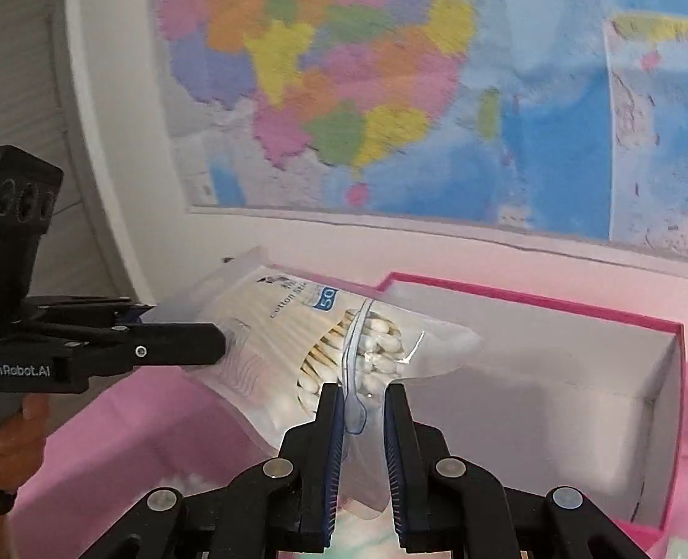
**Does the spot at (128, 197) appear closer to the camera than the box @ (535, 302) in this picture?**
no

**Does the spot at (666, 221) appear closer to the camera than the spot at (416, 15) in this picture?**
yes

**Does the spot at (659, 383) appear closer to the camera than the spot at (594, 46) in this picture?**
no

